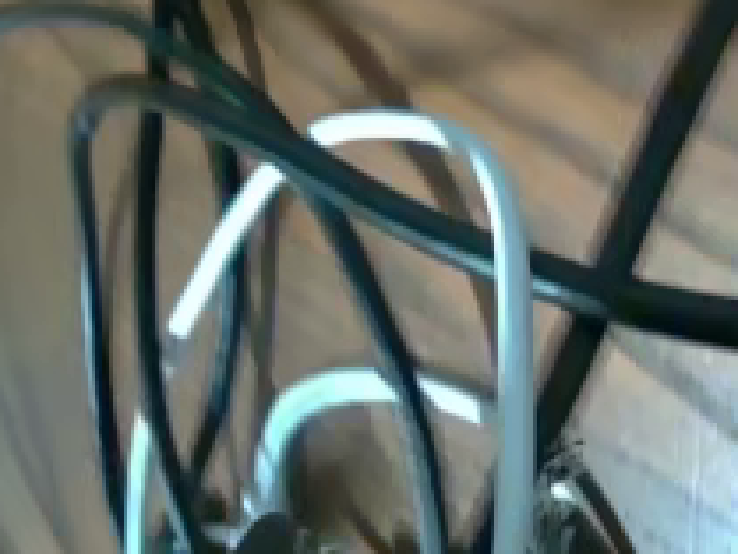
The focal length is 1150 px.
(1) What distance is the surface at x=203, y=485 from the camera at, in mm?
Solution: 228 millimetres.
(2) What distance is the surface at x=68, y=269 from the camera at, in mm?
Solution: 261 millimetres.
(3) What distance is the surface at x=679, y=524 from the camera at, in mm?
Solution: 141 millimetres.
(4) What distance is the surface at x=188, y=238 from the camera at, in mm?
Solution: 218 millimetres.
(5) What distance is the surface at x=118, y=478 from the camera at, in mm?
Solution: 258 millimetres.
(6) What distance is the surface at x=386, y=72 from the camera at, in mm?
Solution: 166 millimetres.
